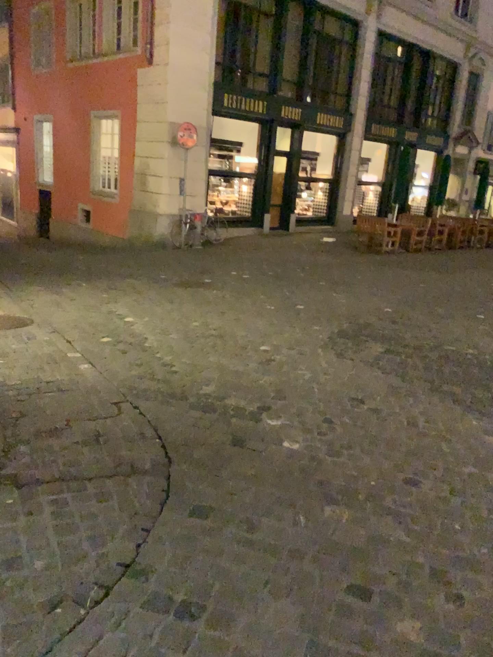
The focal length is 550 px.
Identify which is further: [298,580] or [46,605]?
[298,580]

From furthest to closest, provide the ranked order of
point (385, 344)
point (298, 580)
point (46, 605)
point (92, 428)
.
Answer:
point (385, 344) > point (92, 428) > point (298, 580) > point (46, 605)

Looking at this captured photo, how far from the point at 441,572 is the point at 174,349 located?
293 centimetres

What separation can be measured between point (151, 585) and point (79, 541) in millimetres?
350

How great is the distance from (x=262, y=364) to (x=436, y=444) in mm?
1583

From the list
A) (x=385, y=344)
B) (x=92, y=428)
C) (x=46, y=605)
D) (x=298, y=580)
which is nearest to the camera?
(x=46, y=605)

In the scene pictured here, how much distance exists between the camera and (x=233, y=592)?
179 centimetres

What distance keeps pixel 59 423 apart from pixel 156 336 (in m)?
1.98

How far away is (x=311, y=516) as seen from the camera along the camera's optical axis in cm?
226

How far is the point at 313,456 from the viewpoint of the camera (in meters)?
2.78

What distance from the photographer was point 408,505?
2.39m

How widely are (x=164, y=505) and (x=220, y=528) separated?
0.91 feet

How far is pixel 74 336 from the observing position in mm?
4660

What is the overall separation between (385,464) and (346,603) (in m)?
1.05

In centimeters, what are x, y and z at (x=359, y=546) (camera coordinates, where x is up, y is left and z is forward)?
(-86, -44, 208)

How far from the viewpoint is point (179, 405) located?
3.34m

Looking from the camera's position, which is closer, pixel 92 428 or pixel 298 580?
pixel 298 580

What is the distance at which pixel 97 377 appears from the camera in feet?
12.2

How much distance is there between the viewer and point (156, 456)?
2.67m

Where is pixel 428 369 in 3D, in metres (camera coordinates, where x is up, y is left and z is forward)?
(-0.38, -1.45, 4.33)

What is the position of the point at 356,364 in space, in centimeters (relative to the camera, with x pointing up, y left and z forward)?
(-35, -89, 436)

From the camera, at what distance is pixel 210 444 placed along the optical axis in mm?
2854
